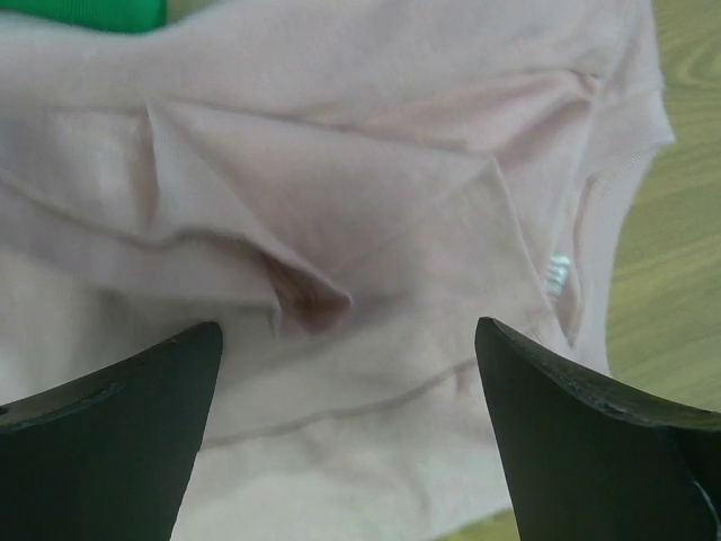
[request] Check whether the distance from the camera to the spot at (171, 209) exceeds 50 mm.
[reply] Yes
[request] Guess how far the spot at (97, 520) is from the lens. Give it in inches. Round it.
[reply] 3 in
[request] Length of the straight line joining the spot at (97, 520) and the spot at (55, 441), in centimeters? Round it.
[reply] 2 cm
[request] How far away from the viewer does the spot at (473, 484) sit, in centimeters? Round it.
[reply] 23 cm
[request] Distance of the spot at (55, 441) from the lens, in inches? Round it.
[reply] 3 in
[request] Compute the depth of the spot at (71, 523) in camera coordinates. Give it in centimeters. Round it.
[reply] 7 cm
